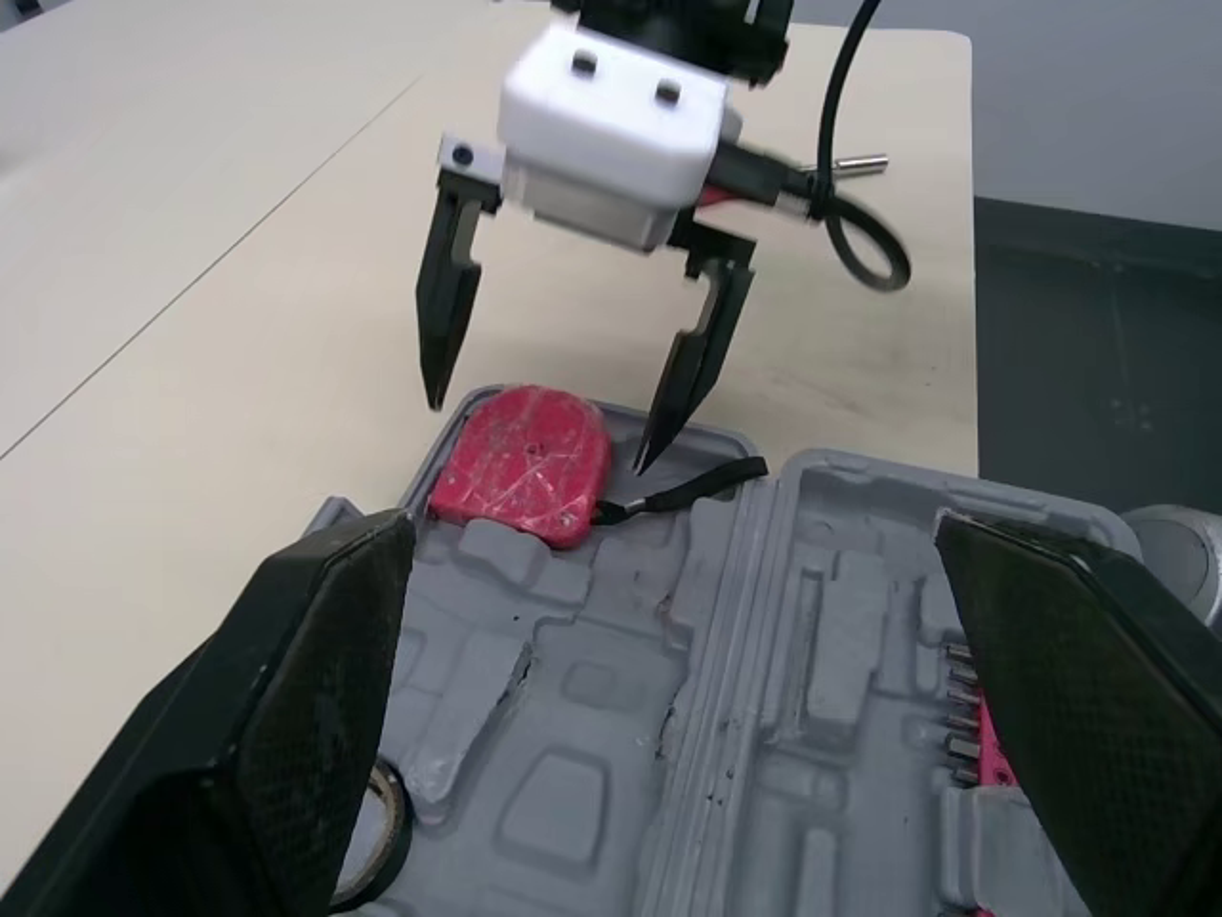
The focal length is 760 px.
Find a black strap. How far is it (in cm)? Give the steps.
Position in the image: (728, 476)
Opposite edges: (592, 519), (766, 467)
Size in the image = sqrt((766 - 592)^2 + (519 - 467)^2) = 182 px
Real size ≈ 6.5 cm
Distance from the camera = focal length * real size / size in the image = 760 * 6.5 / 182 = 27.1 cm
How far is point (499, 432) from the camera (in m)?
0.28
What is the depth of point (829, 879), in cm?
19.5
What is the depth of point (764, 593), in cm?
23.8
